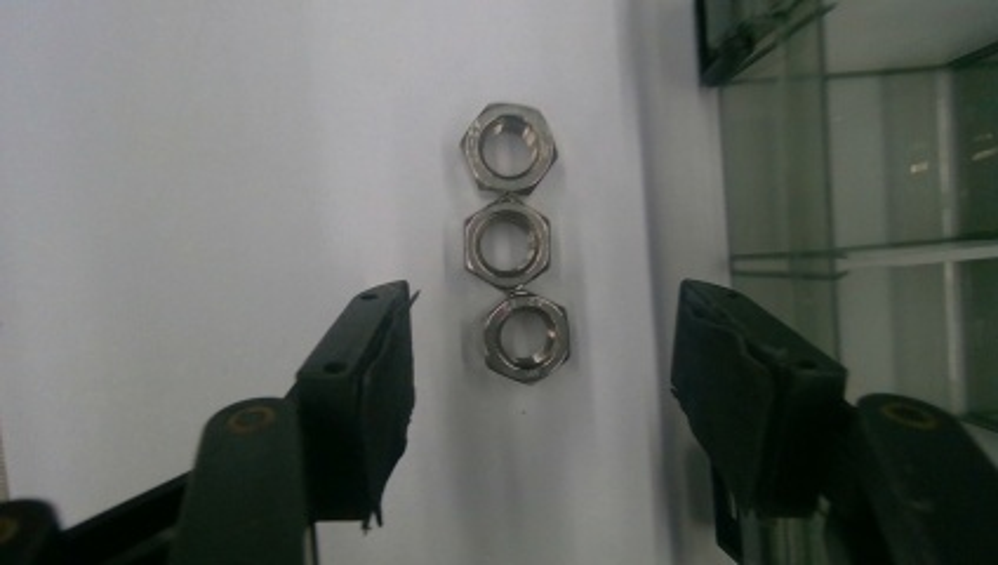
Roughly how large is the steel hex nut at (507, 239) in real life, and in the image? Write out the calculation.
Real span ≈ 2.2 cm
Edge pixels: (507, 198), (507, 288)
Span in pixels = 288 − 198 = 90 px
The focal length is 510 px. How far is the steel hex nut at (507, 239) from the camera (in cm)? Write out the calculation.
Distance from the camera = focal length × real span / span in pixels = 510 × 2.2 / 90 = 12.5 cm
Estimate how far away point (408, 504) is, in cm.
13.7
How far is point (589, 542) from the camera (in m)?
0.14
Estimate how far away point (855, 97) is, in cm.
13.5
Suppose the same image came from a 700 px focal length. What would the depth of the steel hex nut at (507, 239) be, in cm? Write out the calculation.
Distance from the camera = focal length × real span / span in pixels = 700 × 2.2 / 90 = 17.1 cm
